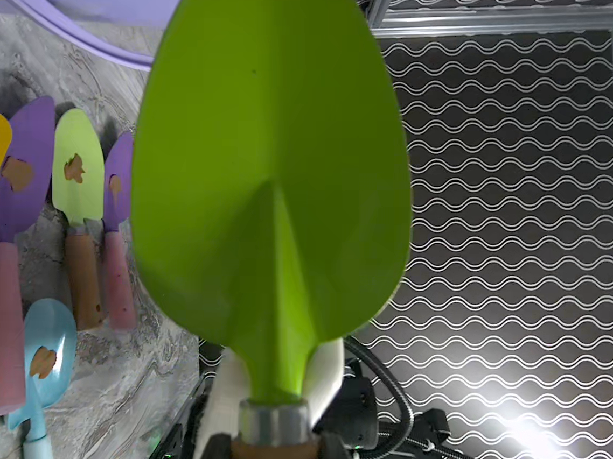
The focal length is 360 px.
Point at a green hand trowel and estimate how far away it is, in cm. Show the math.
Pixel: (270, 160)
Endpoints: (132, 176), (408, 176)
Size in pixels = 408 - 132 = 276 px
Physical size: about 6.9 cm
Distance = focal length * physical size / size in pixels = 360 * 6.9 / 276 = 9.0 cm
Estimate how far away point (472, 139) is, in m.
0.789
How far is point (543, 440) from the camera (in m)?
0.793
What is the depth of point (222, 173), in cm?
9.0
